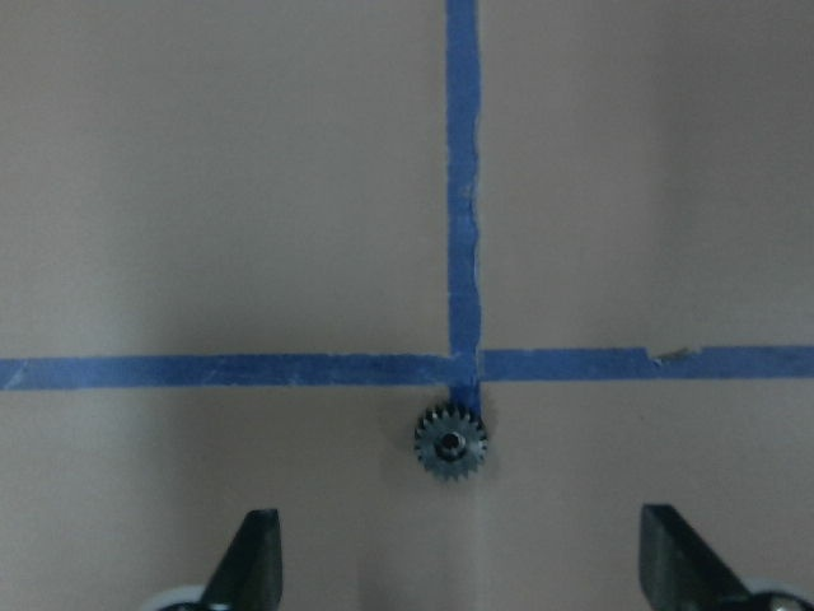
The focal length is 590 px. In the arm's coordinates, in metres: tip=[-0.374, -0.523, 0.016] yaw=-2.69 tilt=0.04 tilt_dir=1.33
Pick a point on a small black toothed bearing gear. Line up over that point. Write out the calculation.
Small black toothed bearing gear: pixel (450, 433)
Where the gripper would land: (452, 479)
Error right in the picture ~ -0.001 m
Error up in the picture ~ 0.018 m
Picture right, in the arm's axes = (cos(yaw), sin(yaw)) = (cos(-2.69), sin(-2.69)) = (-0.900, -0.436)
Picture up, in the arm's axes = (-sin(yaw), cos(yaw)) = (0.436, -0.900)
Move = error right * picture right + error up * picture up = -0.001 * (-0.900, -0.436) + 0.018 * (0.436, -0.900) = (0.009, -0.016) m
Target = tip + move = (-0.374, -0.523) + (0.009, -0.016) = (-0.365, -0.539) m
Length of the move = sqrt(0.009**2 + (-0.016)**2) = 0.018 m
Lined up before moving (within 0.02 m)? 0.018 < 0.02, so yes
